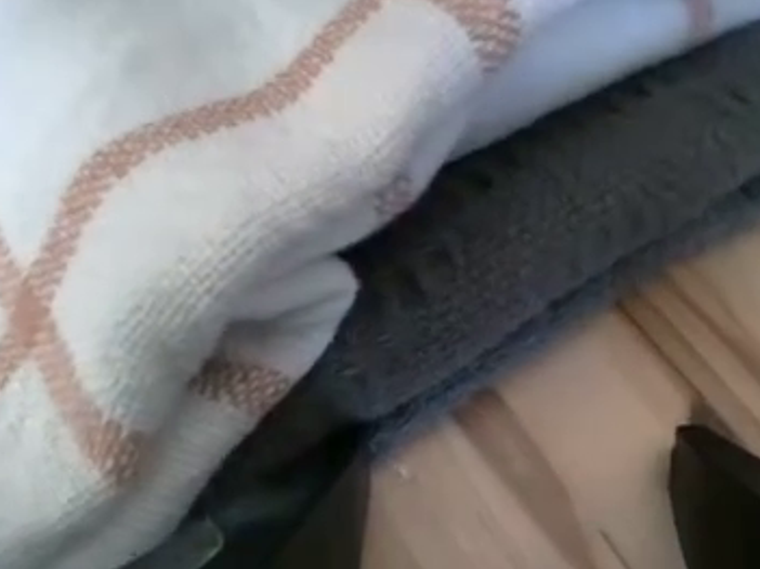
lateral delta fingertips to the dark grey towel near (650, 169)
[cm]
right 1.7 centimetres
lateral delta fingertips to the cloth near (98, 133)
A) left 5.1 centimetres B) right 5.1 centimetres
A
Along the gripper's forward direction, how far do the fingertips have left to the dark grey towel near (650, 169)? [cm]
1.2 centimetres
